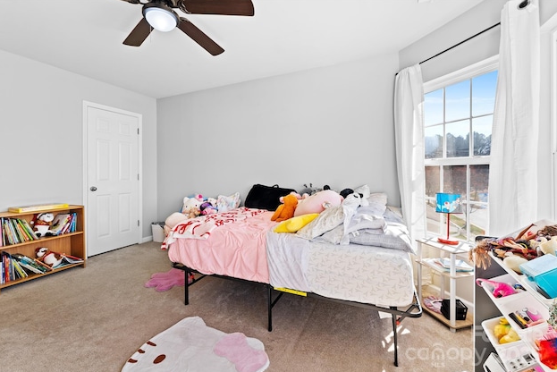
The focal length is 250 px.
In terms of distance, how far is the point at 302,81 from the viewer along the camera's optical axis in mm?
3410

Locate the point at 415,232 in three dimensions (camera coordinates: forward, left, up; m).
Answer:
(2.58, -1.42, -0.49)

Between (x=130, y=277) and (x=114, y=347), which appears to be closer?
(x=114, y=347)

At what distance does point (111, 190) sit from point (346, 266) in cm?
381

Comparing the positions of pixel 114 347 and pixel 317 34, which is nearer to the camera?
pixel 114 347

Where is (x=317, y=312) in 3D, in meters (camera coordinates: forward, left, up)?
(2.13, -0.34, -1.09)

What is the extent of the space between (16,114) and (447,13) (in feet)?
15.3

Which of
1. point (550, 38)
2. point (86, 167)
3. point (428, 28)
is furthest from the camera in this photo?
point (86, 167)

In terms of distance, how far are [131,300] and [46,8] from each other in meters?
2.66

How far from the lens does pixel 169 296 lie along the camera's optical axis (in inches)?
95.2

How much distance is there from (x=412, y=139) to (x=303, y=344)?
7.16 ft

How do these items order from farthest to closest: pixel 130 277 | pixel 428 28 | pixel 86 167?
pixel 86 167, pixel 130 277, pixel 428 28

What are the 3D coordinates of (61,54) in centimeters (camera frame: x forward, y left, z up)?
(289, 253, 153)

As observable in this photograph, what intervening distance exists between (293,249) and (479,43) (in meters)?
2.26

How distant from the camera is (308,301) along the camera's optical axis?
231 centimetres

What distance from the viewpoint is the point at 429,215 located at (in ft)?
8.62

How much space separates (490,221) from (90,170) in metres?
4.65

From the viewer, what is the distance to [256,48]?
9.13 ft

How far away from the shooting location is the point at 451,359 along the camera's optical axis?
159 centimetres

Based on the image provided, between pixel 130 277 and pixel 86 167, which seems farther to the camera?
pixel 86 167

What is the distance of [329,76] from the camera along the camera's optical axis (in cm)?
325

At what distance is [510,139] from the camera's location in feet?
5.55

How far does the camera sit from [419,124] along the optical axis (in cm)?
256
